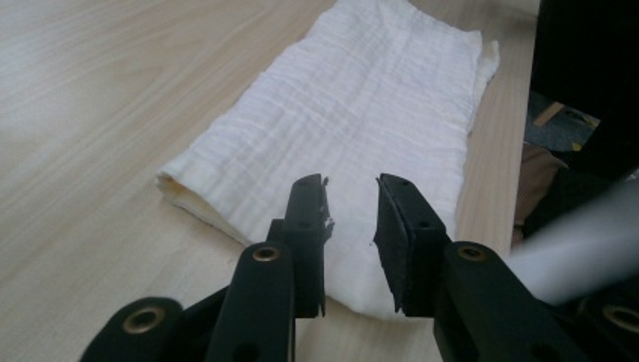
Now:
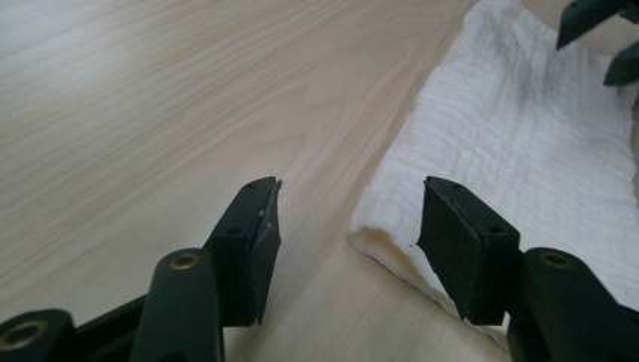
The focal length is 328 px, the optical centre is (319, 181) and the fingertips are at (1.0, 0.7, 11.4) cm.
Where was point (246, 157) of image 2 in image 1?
[108, 84]
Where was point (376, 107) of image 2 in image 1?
[230, 46]
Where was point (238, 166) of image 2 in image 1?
[103, 90]
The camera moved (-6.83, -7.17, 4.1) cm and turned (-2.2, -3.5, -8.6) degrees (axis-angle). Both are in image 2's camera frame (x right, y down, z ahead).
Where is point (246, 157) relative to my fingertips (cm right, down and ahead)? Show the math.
Match in image 1: (108, 84)
Lens distortion: small
Corrected for the turn = (108, 84) rotated by (2.2, 3.5, 8.6) degrees = (150, 45)
Parallax in y = 45 - 157 = -112 px
Pixels from centre = 45 - 181 = -136 px
Depth = (focal length * move down - pixels from centre * move ahead) / parallax = (328 * (-7.17) - (-136) * 4.1) / (-112) = (-2351.76 - (-557.6)) / (-112) = -1794.16 / (-112) = 16.0 cm
Right of the camera = (x - centre x) * depth / focal length = (246 - 319) * 16.0 / 328 = -3.6 cm
Down from the camera = (y - centre y) * depth / focal length = (157 - 181) * 16.0 / 328 = -1.2 cm
From the fingertips = (right, down, depth) - fingertips = (-3.6, -1.2, 16.0) - (1.0, 0.7, 11.4) = (-4.6, -1.9, 4.6) cm
Between the fingers? no
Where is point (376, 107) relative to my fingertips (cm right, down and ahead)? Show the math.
Match in image 1: (230, 46)
Lens distortion: small
Corrected for the turn = (230, 46) rotated by (2.2, 3.5, 8.6) degrees = (272, 22)
Parallax in x = 272 - 376 = -104 px
Pixels from centre = 272 - 319 = -47 px
Depth = (focal length * move right - pixels from centre * move ahead) / parallax = (328 * (-6.83) - (-47) * 4.1) / (-104) = (-2240.24 - (-192.7)) / (-104) = -2047.54 / (-104) = 19.7 cm
Right of the camera = (x - centre x) * depth / focal length = (376 - 319) * 19.7 / 328 = 3.4 cm
Down from the camera = (y - centre y) * depth / focal length = (107 - 181) * 19.7 / 328 = -4.4 cm
From the fingertips = (right, down, depth) - fingertips = (3.4, -4.4, 19.7) - (1.0, 0.7, 11.4) = (2.4, -5.1, 8.3) cm
Between the fingers? no
